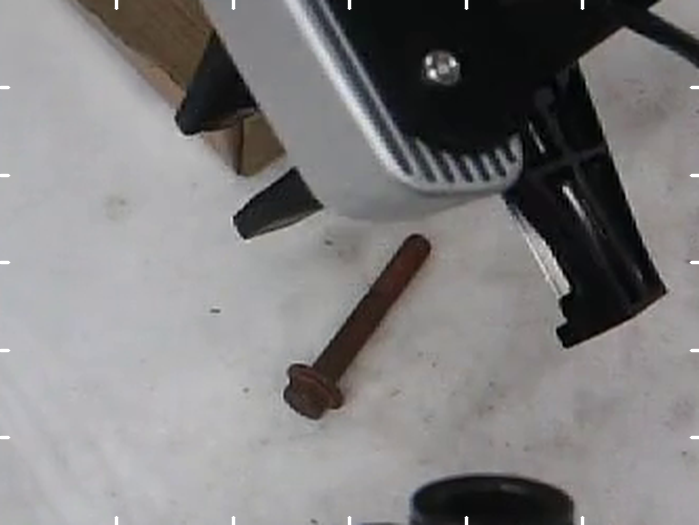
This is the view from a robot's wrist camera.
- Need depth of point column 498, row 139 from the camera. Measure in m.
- 0.16 metres
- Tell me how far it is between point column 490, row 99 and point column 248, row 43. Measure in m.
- 0.04 metres
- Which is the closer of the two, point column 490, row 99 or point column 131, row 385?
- Point column 490, row 99
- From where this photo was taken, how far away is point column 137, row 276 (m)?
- 0.35 metres
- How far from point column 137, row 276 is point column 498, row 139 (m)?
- 0.21 metres
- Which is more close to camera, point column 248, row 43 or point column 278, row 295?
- Point column 248, row 43
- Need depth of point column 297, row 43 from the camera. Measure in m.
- 0.14 metres
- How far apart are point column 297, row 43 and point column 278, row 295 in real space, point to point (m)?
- 0.21 metres
